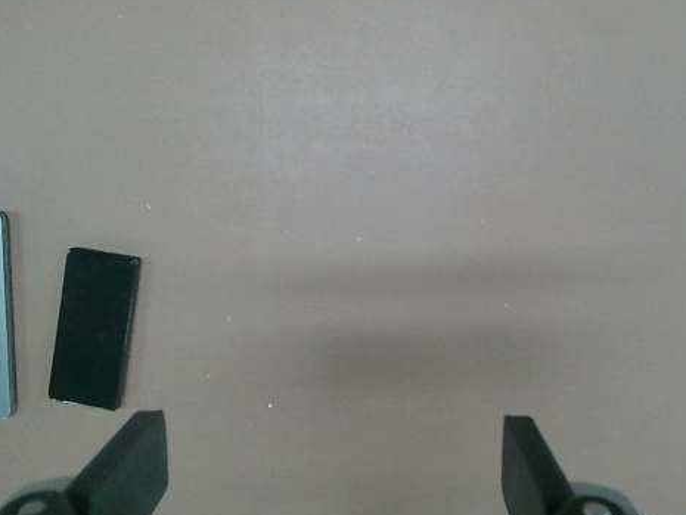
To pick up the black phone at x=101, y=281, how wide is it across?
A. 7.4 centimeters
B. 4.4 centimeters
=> A
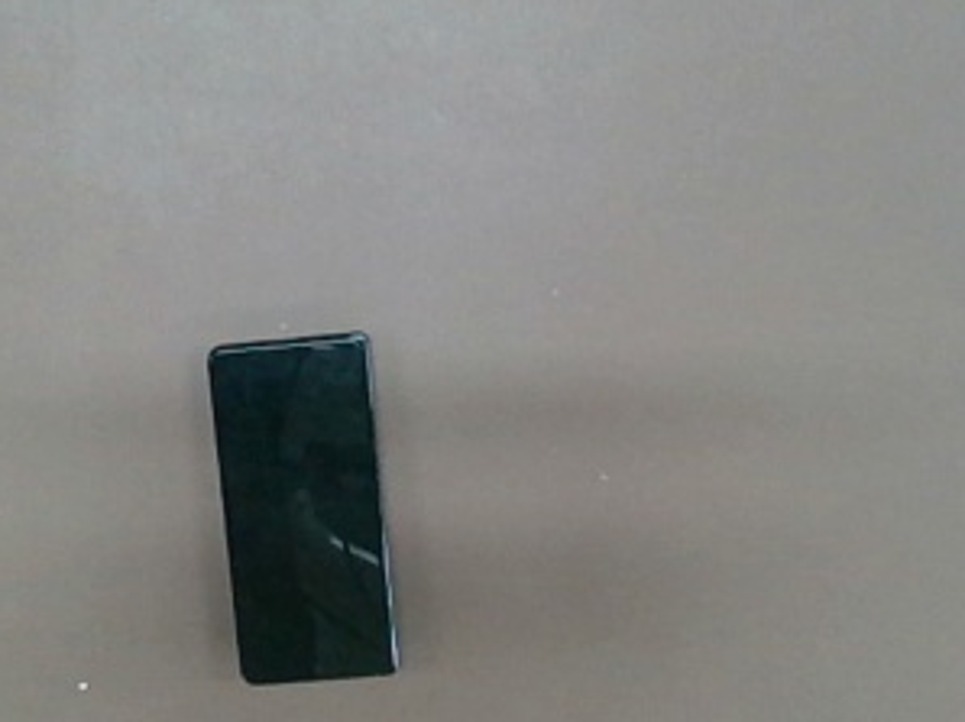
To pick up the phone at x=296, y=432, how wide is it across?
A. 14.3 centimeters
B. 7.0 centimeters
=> B
